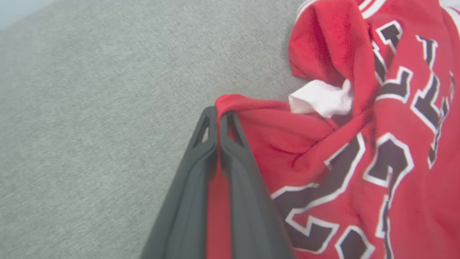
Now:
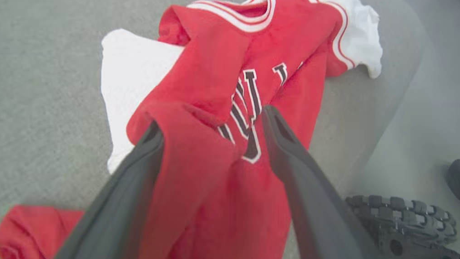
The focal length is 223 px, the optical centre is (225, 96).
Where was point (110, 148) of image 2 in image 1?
hidden
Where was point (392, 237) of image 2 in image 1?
out of view
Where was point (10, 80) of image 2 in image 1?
[186, 96]
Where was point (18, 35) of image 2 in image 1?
[179, 44]
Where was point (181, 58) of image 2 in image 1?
hidden
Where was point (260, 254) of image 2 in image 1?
out of view
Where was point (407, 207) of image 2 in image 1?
out of view
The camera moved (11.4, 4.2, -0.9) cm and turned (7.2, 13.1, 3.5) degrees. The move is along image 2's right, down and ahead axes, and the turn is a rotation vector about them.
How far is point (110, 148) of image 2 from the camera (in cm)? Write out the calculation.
Match in image 1: hidden, so can't triangulate
Depth by eye: about 17.8 cm
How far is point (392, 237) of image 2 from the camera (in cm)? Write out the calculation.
Match in image 1: out of view, so can't triangulate
Depth by eye: about 39.4 cm
